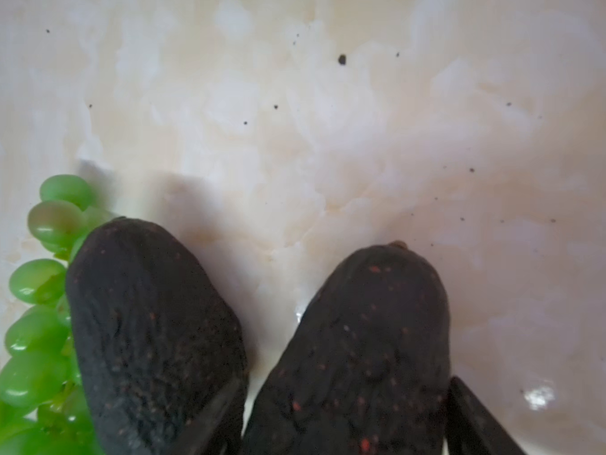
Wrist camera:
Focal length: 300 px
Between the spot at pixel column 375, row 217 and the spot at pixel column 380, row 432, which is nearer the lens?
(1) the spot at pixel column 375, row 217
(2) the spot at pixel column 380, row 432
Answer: 2
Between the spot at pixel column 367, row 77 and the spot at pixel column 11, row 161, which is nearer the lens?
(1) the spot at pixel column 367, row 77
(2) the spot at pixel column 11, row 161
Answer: 1
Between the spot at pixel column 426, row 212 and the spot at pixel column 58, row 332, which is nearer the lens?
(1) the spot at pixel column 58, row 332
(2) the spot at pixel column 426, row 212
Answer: 2
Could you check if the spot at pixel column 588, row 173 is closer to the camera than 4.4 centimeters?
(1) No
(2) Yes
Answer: 1
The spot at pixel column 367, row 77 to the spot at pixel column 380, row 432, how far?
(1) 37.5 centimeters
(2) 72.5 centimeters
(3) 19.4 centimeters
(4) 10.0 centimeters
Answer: 4
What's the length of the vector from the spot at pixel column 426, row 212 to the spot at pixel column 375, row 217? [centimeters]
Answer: 1.8 centimeters
